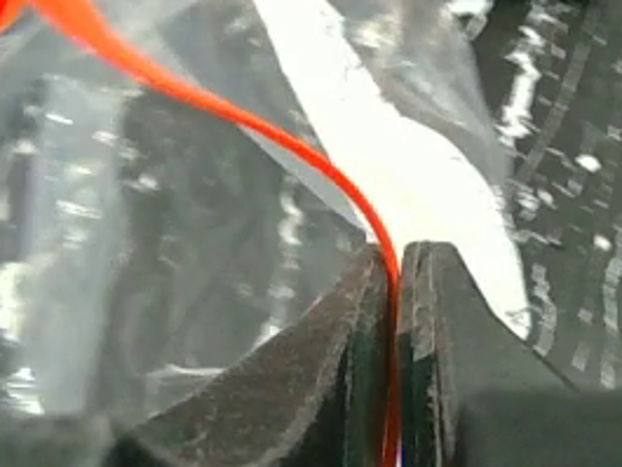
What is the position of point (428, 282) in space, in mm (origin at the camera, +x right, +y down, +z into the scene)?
(15, 6, 117)

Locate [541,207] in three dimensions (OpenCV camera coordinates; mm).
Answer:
(94, -10, 371)

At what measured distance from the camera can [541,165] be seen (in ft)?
1.240

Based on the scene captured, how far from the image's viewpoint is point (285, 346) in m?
0.101

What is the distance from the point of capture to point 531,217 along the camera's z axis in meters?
0.371

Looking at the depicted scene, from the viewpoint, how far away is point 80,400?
406 mm

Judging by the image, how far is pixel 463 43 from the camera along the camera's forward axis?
0.411 metres

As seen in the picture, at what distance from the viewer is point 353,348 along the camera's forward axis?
4.11 inches

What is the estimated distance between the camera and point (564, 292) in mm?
355

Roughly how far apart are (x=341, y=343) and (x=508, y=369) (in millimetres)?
19

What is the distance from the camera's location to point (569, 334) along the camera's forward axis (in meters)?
0.349

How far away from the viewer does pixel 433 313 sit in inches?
4.21

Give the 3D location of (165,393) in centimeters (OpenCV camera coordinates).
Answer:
(-5.8, 6.4, 39.5)
